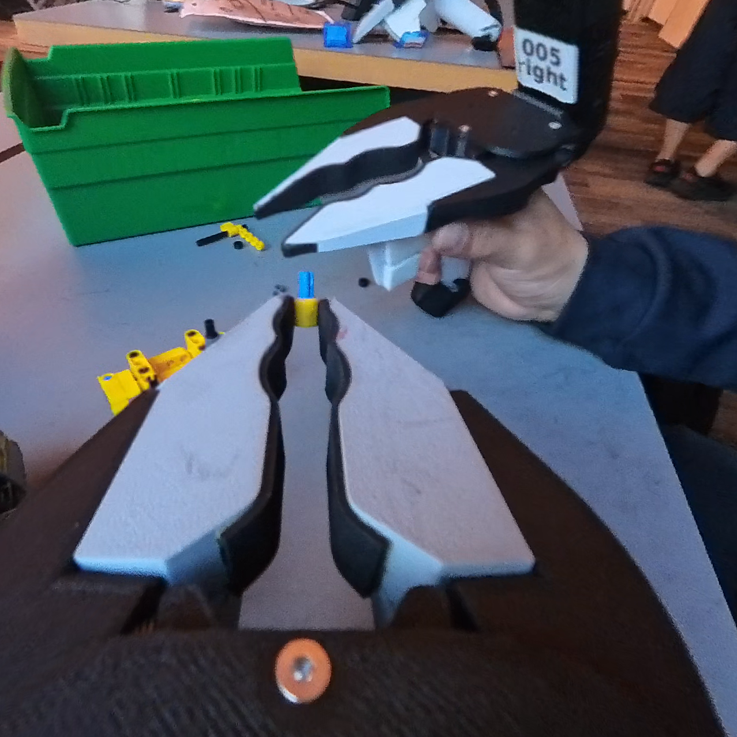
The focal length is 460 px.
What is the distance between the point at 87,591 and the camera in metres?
0.06

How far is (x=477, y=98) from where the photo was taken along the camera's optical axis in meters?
0.26

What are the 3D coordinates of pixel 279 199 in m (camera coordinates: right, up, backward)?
(-0.044, 0.082, -0.215)

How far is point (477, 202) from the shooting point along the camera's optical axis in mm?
210

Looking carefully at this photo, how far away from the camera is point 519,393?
287 mm

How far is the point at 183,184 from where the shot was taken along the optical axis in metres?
0.34

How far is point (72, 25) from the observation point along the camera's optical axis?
561mm

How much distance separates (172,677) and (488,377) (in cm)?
26.4

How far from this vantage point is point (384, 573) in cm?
7.2

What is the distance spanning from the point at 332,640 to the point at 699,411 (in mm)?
661

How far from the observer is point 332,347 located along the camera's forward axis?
0.11 metres

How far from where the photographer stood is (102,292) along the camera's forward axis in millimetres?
302

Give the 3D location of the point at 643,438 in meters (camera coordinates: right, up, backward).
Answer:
(0.145, -0.037, -0.275)

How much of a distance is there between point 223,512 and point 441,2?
73.2 centimetres

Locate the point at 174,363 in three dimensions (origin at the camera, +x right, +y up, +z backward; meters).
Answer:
(-0.103, 0.003, -0.232)

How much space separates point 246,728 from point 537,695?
0.098 feet
